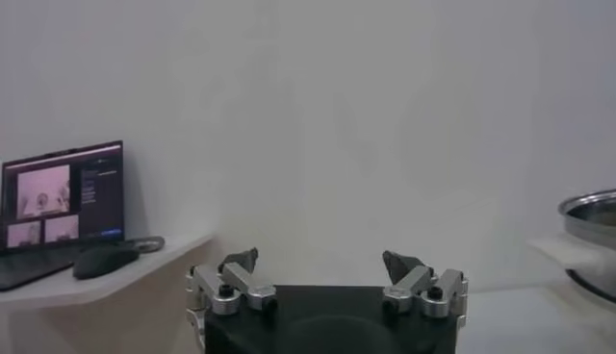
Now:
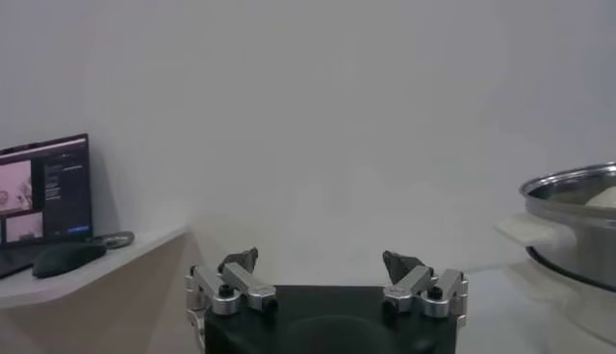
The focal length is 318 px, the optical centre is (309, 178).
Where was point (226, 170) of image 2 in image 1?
[253, 179]
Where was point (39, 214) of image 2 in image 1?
[76, 217]
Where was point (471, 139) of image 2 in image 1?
[501, 153]
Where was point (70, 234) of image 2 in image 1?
[103, 236]
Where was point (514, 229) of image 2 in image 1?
[553, 250]
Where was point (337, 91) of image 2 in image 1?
[365, 103]
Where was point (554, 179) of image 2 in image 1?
[595, 198]
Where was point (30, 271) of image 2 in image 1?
[70, 272]
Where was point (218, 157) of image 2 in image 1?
[245, 165]
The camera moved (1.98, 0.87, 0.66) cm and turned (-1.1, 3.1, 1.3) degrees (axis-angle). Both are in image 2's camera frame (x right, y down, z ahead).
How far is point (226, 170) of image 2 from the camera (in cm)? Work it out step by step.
In image 1: (253, 179)
Lens distortion: small
With the camera's turn undone = (253, 179) rotated by (1.1, -3.1, -1.3) degrees = (235, 174)
Parallax in x = 235 - 226 = 9 px, too small to triangulate
Depth: about 74.1 cm
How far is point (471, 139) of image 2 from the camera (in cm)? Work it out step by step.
In image 1: (501, 153)
Lens distortion: small
With the camera's turn undone = (501, 153) rotated by (1.1, -3.1, -1.3) degrees = (478, 144)
Parallax in x = 478 - 471 = 7 px, too small to triangulate
Depth: about 65.9 cm
